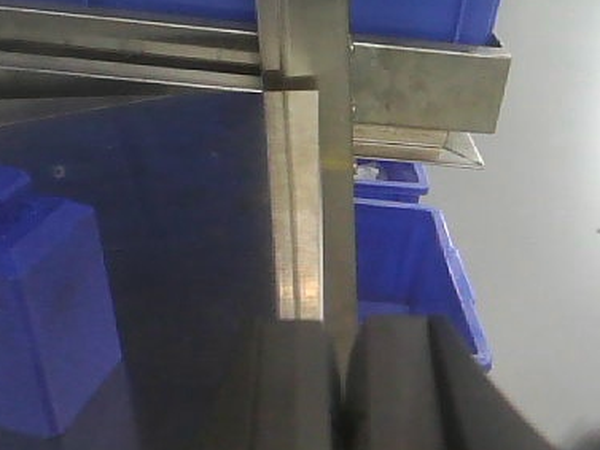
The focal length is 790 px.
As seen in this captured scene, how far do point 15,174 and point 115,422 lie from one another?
0.307ft

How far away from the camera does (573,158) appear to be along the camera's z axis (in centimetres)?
197.5

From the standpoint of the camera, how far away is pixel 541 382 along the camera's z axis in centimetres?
132.6

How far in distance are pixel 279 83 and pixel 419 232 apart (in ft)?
2.18

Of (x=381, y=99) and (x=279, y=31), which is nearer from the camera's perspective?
(x=279, y=31)

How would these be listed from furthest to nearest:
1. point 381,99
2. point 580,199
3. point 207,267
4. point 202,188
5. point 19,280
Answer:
point 580,199 → point 381,99 → point 202,188 → point 207,267 → point 19,280

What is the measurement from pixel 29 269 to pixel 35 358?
0.113ft

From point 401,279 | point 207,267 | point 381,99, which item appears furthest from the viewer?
point 401,279

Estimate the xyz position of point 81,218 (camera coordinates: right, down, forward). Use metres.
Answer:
(-0.075, -0.003, 0.279)

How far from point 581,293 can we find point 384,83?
1.06 meters

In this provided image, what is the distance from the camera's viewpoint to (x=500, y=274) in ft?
5.19

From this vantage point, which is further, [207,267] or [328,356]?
[207,267]

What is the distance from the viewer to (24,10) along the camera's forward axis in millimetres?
572

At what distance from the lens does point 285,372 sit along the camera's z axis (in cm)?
10.0

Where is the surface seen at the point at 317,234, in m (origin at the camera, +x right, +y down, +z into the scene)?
(0.009, 0.005, 0.391)

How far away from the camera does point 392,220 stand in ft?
3.85

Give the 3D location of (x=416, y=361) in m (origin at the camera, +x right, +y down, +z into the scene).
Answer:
(0.015, 0.018, 0.104)

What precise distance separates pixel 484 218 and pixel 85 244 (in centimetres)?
155.4

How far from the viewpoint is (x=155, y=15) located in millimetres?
589

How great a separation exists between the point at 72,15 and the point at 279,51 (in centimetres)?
15.4

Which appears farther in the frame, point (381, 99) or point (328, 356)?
point (381, 99)

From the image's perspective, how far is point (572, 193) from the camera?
5.999ft

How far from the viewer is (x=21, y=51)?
0.59 m
